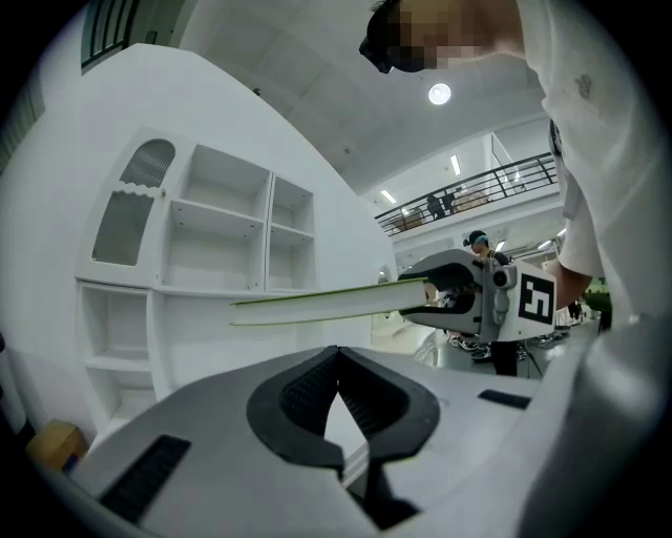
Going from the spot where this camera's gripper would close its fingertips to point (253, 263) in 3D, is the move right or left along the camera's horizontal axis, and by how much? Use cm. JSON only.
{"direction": "left", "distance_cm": 39.7}

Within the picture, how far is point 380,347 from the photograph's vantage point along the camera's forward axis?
1.293m

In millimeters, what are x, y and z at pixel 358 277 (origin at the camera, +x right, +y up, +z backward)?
(196, -91, -1482)

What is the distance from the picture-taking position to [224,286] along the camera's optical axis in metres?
0.671

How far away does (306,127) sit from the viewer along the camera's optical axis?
3.464 meters

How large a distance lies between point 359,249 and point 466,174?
17.180 feet

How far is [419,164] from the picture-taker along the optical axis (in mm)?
3870

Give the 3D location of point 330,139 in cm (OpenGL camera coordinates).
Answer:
(-21.1, 362.7, -372.4)

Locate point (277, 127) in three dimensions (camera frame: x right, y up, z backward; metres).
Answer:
(-0.559, 1.314, -1.138)

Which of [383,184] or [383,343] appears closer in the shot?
[383,343]

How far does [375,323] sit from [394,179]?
4.557m

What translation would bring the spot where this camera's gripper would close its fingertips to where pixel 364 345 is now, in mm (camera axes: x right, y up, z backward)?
(237, -641, -1227)

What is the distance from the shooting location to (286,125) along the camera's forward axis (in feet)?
4.034

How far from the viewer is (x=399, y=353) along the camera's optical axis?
1086mm

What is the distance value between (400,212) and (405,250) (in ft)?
3.749

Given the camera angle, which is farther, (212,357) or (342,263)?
(342,263)

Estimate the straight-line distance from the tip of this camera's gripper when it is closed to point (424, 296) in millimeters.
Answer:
97

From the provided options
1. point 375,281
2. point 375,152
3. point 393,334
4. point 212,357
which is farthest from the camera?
point 375,152

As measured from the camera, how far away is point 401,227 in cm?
399.0

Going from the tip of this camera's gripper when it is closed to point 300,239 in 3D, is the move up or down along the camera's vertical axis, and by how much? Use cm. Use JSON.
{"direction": "up", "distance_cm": 21.6}

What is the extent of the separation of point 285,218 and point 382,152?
438.6cm

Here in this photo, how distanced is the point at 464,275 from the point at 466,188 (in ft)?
15.327

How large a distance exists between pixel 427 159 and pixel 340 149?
2.522 m

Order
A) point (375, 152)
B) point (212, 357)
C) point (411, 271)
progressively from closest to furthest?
point (411, 271), point (212, 357), point (375, 152)

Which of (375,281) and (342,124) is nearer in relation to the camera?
(375,281)

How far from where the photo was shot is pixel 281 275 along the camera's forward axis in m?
0.910

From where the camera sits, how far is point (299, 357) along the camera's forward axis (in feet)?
0.290
